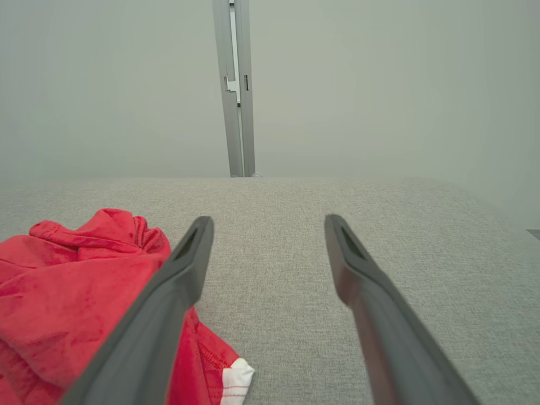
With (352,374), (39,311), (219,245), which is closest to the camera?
(39,311)

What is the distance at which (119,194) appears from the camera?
0.417 metres

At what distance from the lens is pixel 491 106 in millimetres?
682

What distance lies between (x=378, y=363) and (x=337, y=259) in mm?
32

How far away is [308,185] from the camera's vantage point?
0.447m

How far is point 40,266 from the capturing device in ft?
0.580

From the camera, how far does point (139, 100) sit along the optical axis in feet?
2.306

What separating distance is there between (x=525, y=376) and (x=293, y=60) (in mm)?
663

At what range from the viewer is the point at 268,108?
71.0 centimetres

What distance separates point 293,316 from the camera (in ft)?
0.760

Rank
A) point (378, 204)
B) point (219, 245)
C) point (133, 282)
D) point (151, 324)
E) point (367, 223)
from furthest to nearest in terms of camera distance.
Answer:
1. point (378, 204)
2. point (367, 223)
3. point (219, 245)
4. point (133, 282)
5. point (151, 324)

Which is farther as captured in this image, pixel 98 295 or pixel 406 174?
pixel 406 174

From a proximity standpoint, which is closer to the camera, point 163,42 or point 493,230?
point 493,230

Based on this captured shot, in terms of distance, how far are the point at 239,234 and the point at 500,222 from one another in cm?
34.3

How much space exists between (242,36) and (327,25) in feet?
0.630

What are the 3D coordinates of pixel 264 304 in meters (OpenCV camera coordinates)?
(-0.005, 0.089, 0.241)

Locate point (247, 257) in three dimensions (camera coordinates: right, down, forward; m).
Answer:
(-0.024, 0.058, 0.290)

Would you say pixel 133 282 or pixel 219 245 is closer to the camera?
pixel 133 282

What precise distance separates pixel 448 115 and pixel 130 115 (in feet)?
2.695

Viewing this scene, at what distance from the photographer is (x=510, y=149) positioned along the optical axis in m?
0.731

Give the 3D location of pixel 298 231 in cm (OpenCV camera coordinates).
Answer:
(3.4, 3.5, 33.2)

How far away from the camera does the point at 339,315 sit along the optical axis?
235 millimetres

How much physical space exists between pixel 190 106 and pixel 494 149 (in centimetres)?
80.3
